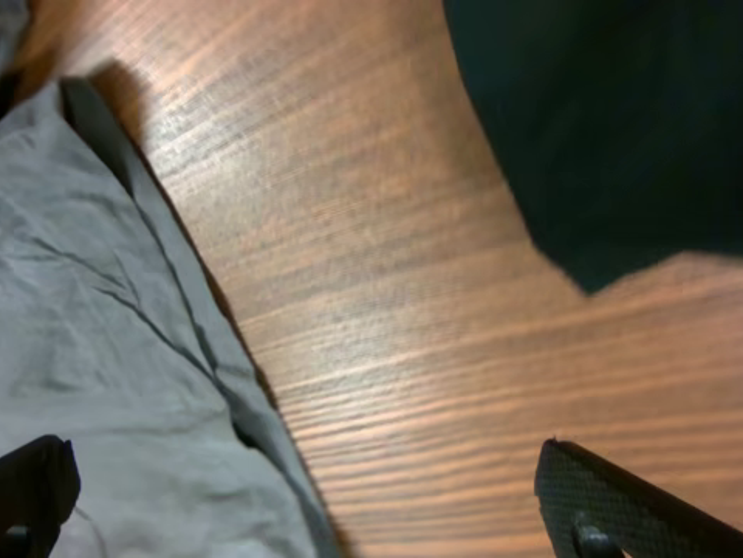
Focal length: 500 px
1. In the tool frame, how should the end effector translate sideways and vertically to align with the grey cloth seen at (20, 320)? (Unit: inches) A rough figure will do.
Left: 6 in; down: 2 in
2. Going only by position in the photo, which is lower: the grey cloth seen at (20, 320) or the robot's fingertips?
The robot's fingertips
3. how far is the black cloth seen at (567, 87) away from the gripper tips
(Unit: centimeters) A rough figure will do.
11 cm
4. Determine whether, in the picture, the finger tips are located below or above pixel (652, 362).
Below
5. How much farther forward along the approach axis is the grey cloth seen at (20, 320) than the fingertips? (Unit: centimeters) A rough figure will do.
16 cm
